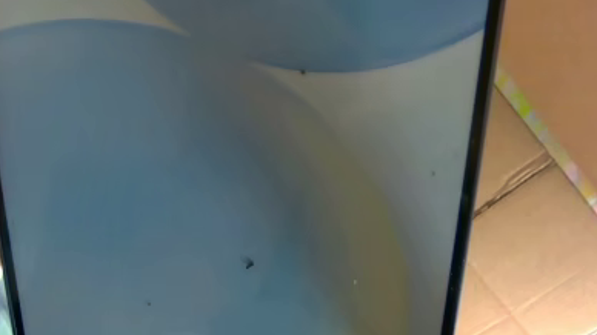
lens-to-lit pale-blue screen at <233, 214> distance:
8 centimetres
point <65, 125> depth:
7 centimetres
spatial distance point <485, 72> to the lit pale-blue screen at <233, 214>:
4 centimetres
